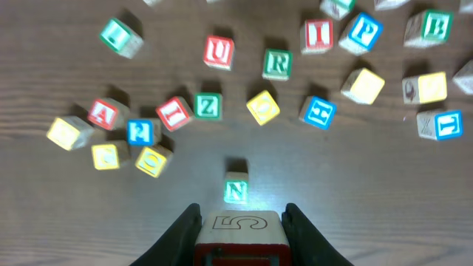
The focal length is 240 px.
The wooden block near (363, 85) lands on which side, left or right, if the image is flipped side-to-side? Left
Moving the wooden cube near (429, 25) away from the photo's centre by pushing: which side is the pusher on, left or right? Left
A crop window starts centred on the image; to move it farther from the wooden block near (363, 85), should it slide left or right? Left
